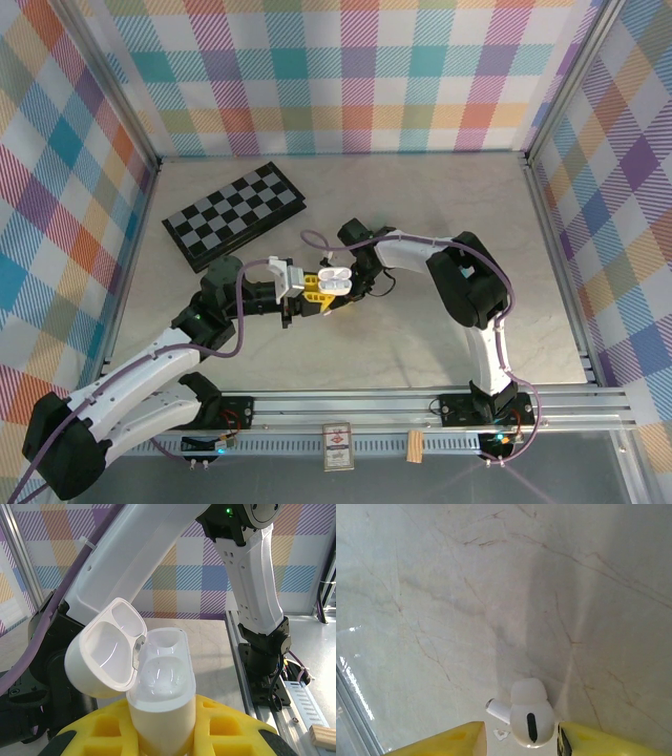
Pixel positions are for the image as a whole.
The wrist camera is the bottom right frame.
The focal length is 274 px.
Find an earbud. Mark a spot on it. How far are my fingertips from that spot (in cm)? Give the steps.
Where the fingertips would meet: pixel (521, 736), depth ≈ 9.3 cm
Earbud: pixel (530, 716), depth ≈ 9.4 cm
Forward = object depth - fingertip depth = 9.4 - 9.3 = 0.1 cm
Right of the fingertips ≈ 0.3 cm
Down from the fingertips ≈ -0.7 cm
Total distance = √(forward² + right² + down²) = √(0.1² + 0.3² + (-0.7)²) = 0.8 cm
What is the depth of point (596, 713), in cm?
8.6
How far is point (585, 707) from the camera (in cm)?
8.8
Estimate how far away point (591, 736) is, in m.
0.077
